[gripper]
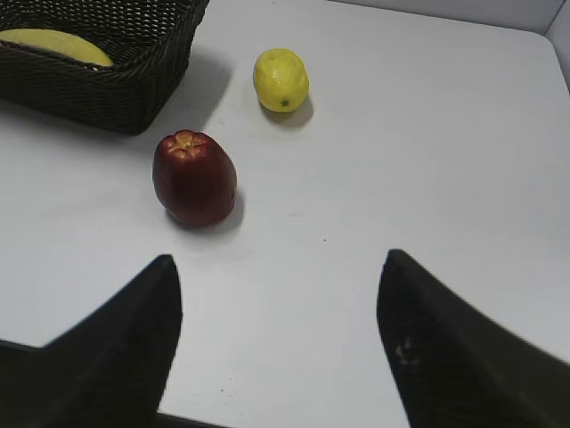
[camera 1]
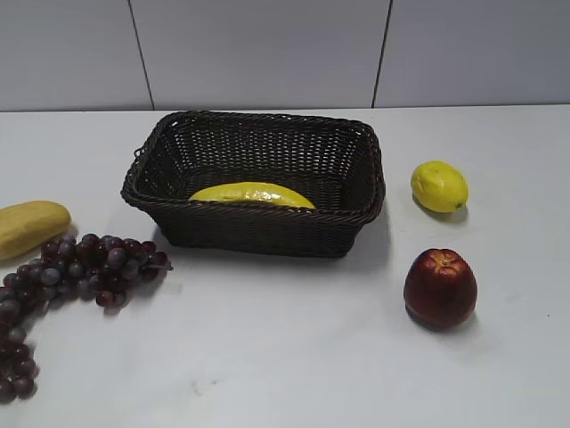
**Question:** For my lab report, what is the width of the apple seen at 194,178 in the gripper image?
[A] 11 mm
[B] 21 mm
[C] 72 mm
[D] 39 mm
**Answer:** [C]

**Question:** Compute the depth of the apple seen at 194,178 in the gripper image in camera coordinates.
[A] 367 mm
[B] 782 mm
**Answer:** [A]

